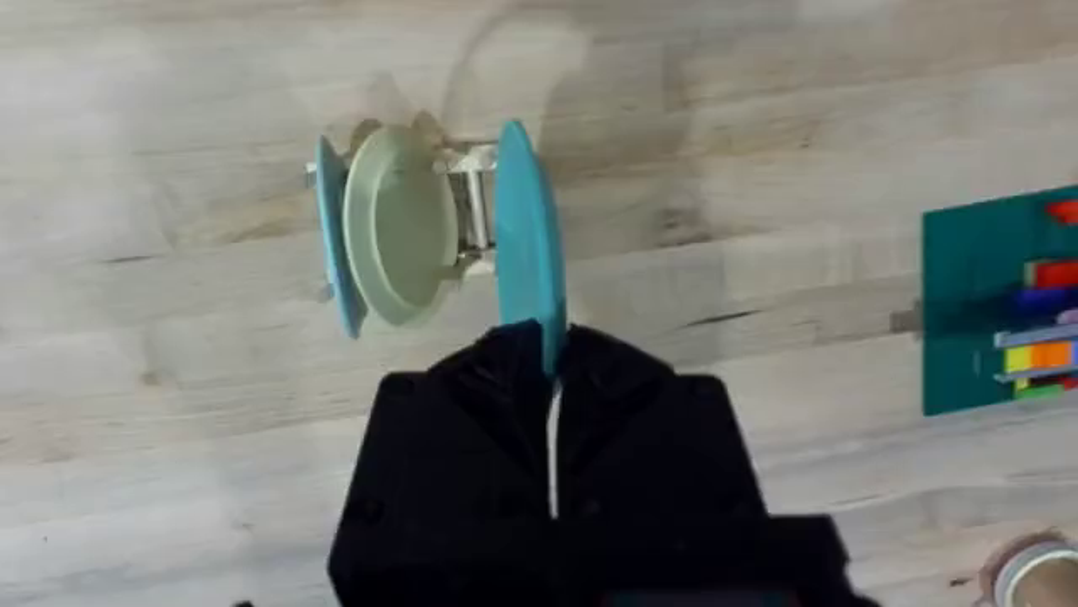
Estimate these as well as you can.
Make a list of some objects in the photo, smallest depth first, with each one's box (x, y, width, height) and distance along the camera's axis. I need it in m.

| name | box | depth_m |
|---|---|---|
| light green plate | [344, 126, 114, 199] | 0.327 |
| green building block baseplate | [921, 187, 157, 229] | 0.444 |

